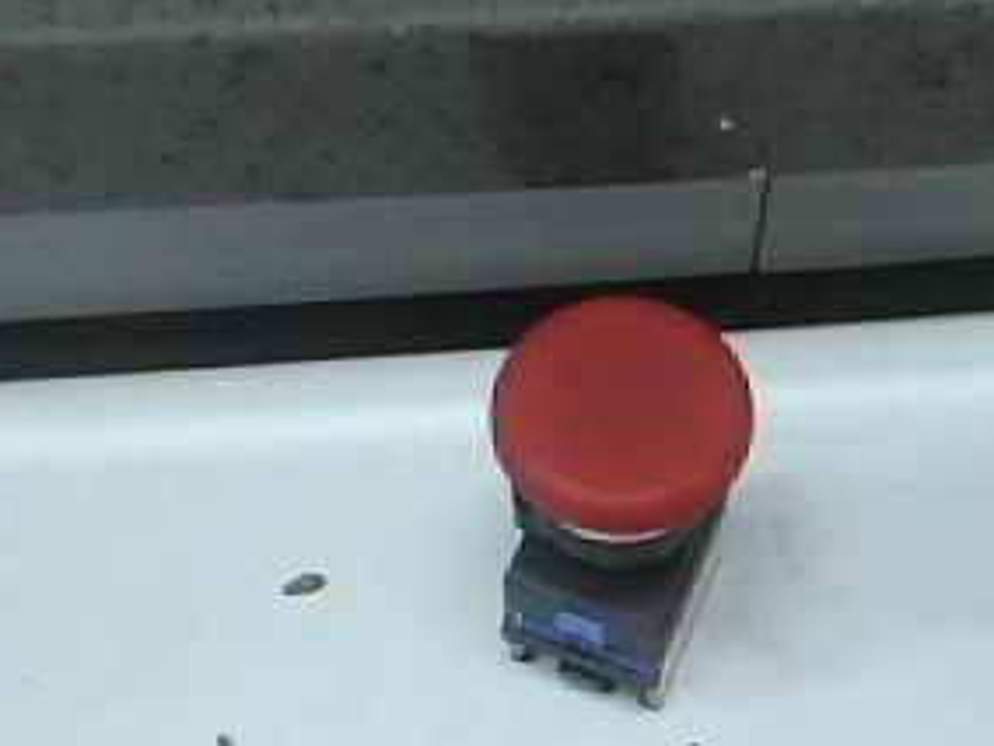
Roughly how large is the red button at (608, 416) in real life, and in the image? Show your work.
Real size ≈ 3.6 cm
Opposite edges: (495, 416), (750, 416)
Apparent size = 750 - 495 = 255 px
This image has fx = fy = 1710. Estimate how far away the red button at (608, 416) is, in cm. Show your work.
Depth = focal length · real size / apparent size = 1710 · 3.6 / 255 = 24.1 cm
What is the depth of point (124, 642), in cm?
30.5
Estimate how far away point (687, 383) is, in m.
0.245
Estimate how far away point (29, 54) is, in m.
0.242
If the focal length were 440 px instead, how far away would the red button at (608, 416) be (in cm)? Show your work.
Depth = focal length · real size / apparent size = 440 · 3.6 / 255 = 6.2 cm
